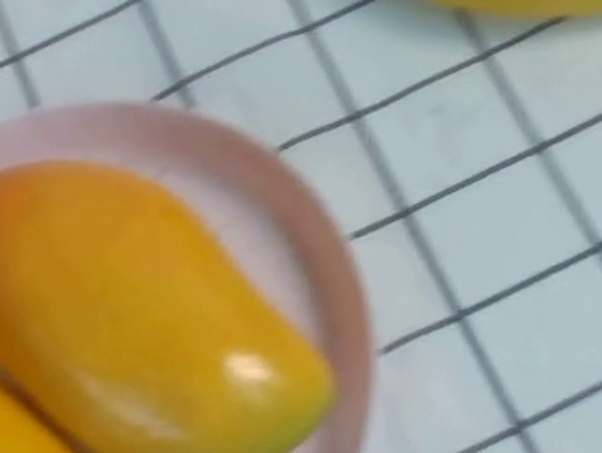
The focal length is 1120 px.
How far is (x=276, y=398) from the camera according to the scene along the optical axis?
0.936 feet

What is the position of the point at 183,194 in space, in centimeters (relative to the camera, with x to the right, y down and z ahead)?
(-3.7, -1.0, 36.0)

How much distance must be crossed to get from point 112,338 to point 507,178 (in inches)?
5.40

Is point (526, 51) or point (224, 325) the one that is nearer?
point (224, 325)

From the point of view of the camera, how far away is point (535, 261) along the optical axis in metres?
0.340

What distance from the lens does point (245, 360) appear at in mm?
286

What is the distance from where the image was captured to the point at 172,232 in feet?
0.994

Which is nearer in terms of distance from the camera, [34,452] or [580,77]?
[34,452]

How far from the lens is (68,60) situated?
0.391 meters

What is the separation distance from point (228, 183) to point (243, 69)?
1.76 inches

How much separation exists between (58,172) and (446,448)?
13.4 centimetres

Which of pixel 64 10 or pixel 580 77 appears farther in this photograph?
pixel 64 10

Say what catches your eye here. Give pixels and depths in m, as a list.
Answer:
- pink plate (304,267): 0.345 m

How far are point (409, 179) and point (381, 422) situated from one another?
79mm

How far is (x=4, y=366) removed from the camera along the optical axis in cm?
30.2

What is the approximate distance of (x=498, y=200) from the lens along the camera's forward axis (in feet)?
1.146

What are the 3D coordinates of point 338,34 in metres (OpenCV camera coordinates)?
(0.013, -0.065, 0.380)

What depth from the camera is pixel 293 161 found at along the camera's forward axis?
1.196ft
